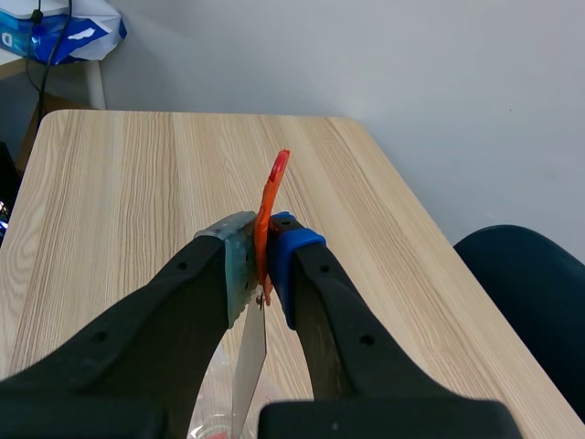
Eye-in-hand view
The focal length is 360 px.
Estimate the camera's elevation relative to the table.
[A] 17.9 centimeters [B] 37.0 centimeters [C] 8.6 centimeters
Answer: B
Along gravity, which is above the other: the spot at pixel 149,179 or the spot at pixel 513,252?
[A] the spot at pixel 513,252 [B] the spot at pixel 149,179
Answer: A
